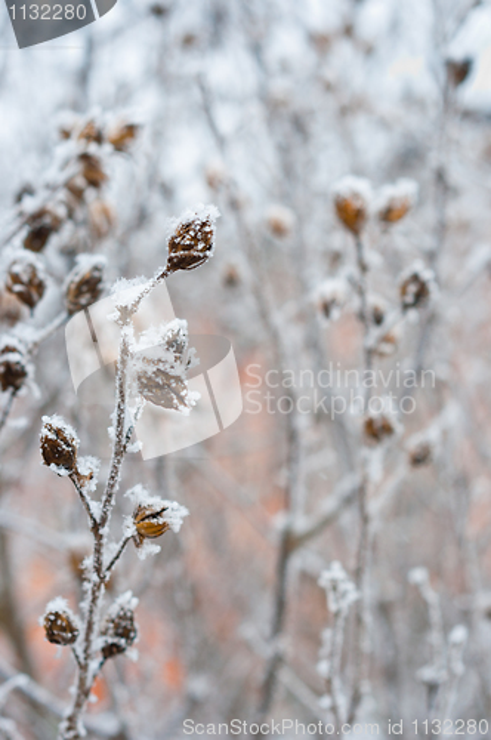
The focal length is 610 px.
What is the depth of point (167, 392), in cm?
17.7
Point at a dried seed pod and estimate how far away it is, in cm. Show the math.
Location: (192, 239)
Endpoints: (175, 271), (209, 206)
Size in the image = sqrt((209 - 175)**2 + (271 - 206)**2) = 73 px
Real size ~ 2.1 cm
Distance from the camera = focal length * real size / size in the image = 610 * 2.1 / 73 = 17.5 cm
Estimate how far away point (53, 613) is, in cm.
18.8
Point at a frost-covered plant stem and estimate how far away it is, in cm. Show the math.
Location: (361, 495)
Endpoints: (352, 717), (361, 241)
Size in the image = sqrt((361 - 352)**2 + (717 - 241)**2) = 476 px
Real size ~ 20.6 cm
Distance from the camera = focal length * real size / size in the image = 610 * 20.6 / 476 = 26.4 cm
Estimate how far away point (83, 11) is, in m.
0.321
